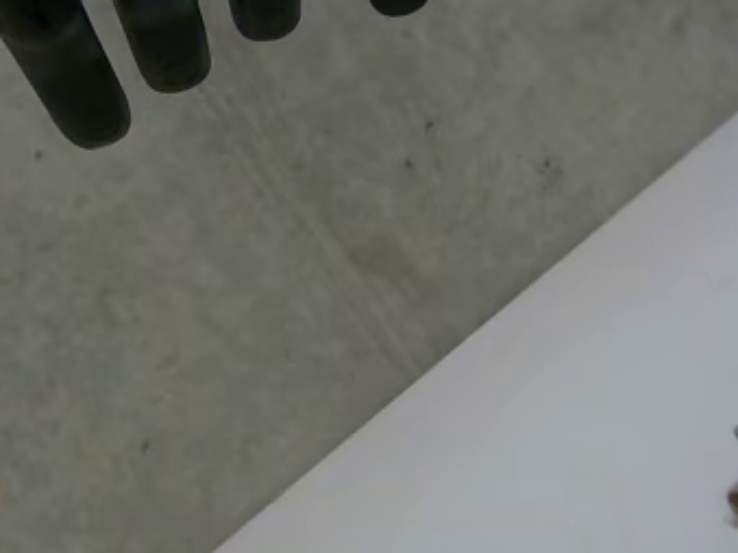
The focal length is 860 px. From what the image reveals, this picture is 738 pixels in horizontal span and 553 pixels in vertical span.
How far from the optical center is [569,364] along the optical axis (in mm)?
630

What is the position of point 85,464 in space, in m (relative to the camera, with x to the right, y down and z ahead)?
(-0.213, 0.143, 0.650)

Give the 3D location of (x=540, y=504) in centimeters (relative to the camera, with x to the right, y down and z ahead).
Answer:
(10.7, 14.1, 51.6)

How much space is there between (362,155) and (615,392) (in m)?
0.291

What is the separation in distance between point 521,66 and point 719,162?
0.204 metres

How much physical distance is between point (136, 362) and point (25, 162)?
166 mm

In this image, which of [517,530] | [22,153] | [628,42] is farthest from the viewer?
[628,42]

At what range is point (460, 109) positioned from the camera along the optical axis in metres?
0.751

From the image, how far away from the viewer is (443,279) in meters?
0.744

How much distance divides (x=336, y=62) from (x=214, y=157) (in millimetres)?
130

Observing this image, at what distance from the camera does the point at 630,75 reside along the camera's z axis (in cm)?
80.9

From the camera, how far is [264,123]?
69.7 centimetres

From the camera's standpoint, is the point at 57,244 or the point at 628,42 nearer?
the point at 57,244

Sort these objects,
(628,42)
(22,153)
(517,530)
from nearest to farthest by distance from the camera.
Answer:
(517,530), (22,153), (628,42)

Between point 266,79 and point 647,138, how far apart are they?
1.207 feet

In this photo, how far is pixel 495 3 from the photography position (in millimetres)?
763

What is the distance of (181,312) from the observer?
0.674 metres

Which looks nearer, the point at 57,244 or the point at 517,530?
the point at 517,530

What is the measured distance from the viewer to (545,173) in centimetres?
77.8

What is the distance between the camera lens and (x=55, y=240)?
0.646 metres

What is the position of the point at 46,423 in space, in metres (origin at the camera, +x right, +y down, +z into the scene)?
(-0.238, 0.110, 0.642)

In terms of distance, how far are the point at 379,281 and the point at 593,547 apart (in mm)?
324

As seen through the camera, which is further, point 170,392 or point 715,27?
point 715,27
